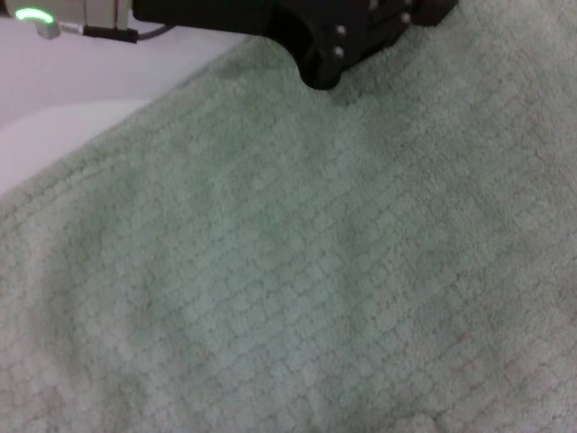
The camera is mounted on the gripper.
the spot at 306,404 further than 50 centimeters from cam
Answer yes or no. No.
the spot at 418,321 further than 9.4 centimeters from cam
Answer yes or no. Yes.
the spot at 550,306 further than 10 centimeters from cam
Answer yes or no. Yes.
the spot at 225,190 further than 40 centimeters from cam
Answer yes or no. No.
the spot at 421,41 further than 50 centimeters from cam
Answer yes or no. No.
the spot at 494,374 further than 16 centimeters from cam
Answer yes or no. Yes.
